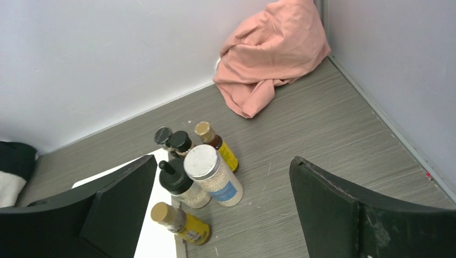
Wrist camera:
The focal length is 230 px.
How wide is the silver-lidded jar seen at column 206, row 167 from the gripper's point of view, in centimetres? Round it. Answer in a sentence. For the silver-lidded jar seen at column 206, row 167, the width is 5 cm.
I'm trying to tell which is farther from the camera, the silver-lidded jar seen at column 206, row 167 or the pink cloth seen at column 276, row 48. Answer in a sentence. Of the pair the silver-lidded jar seen at column 206, row 167 and the pink cloth seen at column 276, row 48, the one farther out is the pink cloth.
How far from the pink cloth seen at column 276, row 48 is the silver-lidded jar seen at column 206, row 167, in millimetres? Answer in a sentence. The 3D distance between the silver-lidded jar seen at column 206, row 167 and the pink cloth seen at column 276, row 48 comes to 294 mm.
